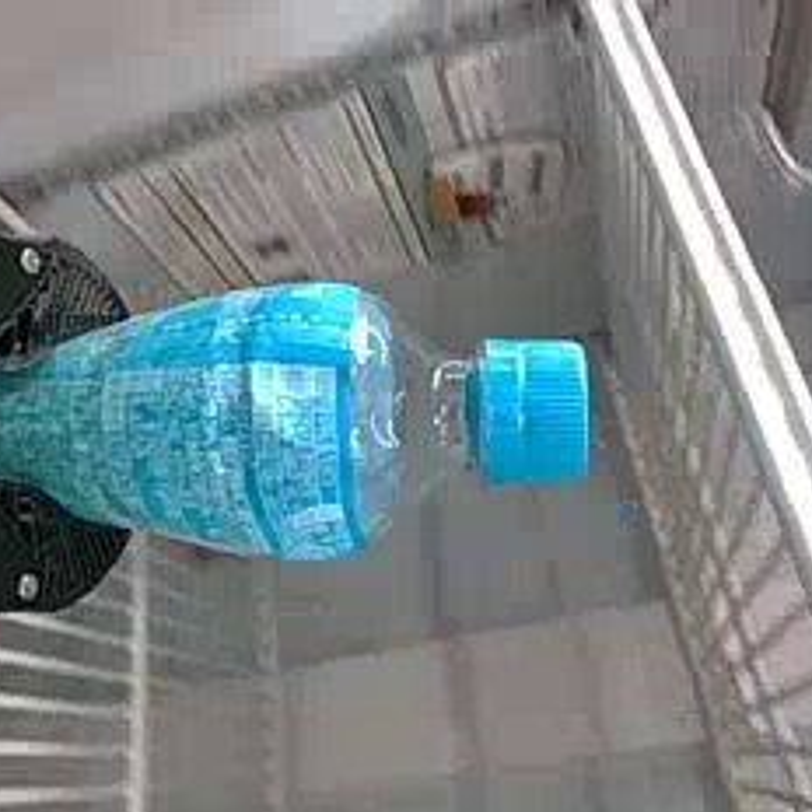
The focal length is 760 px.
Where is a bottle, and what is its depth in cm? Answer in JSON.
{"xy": [232, 425], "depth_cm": 12.0}
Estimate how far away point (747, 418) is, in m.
0.183
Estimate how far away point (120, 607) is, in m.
0.385
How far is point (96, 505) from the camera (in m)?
0.146
